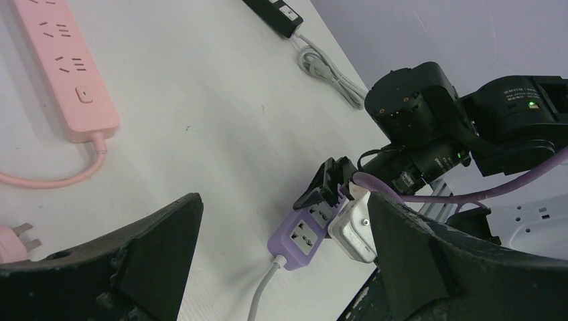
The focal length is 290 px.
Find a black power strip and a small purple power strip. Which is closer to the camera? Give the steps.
Black power strip: pixel (287, 23), depth: about 55.8 cm
Small purple power strip: pixel (301, 233), depth: about 35.8 cm
Depths: 35.8 < 55.8
Closer to the camera: small purple power strip
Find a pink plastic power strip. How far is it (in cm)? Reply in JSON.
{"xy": [89, 116], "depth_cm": 27.1}
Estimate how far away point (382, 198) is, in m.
0.128
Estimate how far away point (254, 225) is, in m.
0.359
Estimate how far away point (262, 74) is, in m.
0.498
